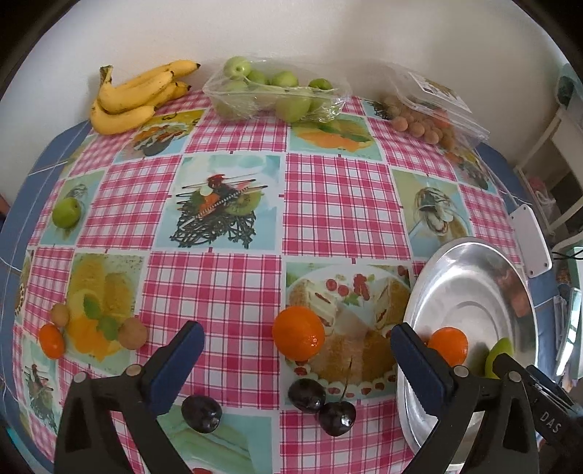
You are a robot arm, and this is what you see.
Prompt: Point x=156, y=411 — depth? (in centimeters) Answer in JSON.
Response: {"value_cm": 5}

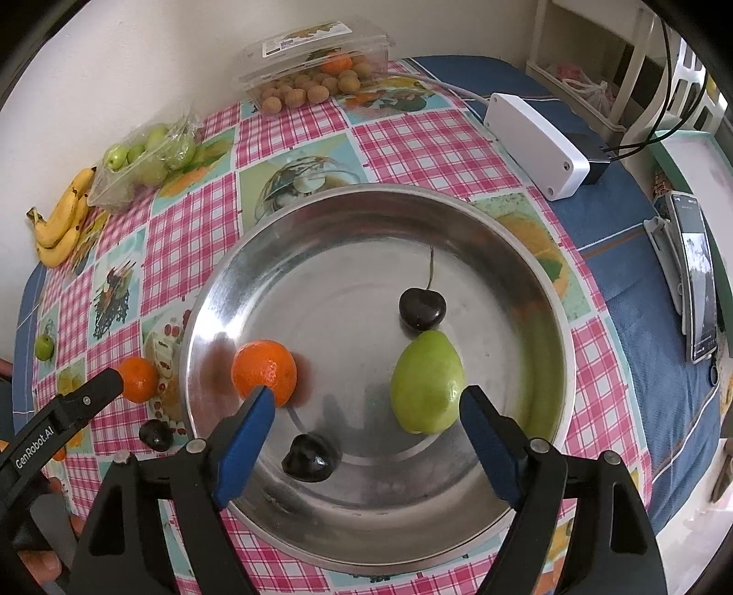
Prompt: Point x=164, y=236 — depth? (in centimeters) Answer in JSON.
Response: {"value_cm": 23}

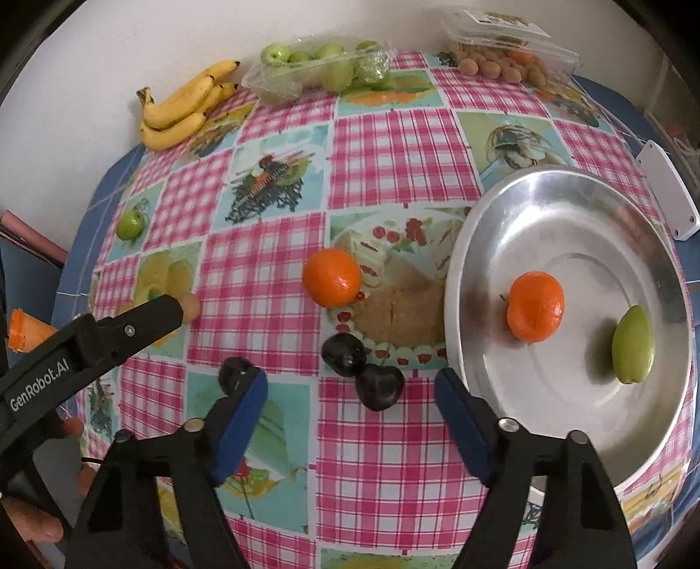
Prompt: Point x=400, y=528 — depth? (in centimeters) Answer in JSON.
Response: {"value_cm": 13}

